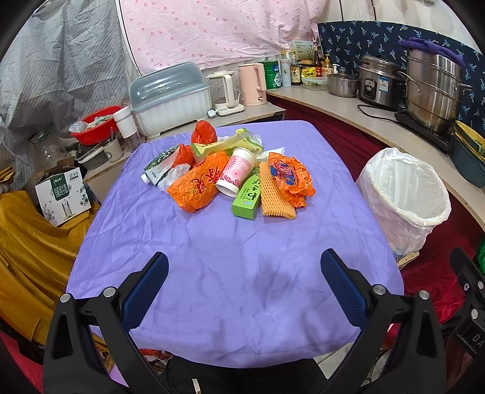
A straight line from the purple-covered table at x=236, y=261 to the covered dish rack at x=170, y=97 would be 0.759 meters long.
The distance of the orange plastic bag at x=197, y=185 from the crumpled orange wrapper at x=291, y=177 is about 0.183 meters.
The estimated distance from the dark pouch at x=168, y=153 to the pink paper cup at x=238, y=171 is 0.219 meters.
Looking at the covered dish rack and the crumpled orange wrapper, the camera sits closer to the crumpled orange wrapper.
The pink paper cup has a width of 0.048 meters.
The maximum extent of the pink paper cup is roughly 0.103 meters.
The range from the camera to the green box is 0.339 meters.
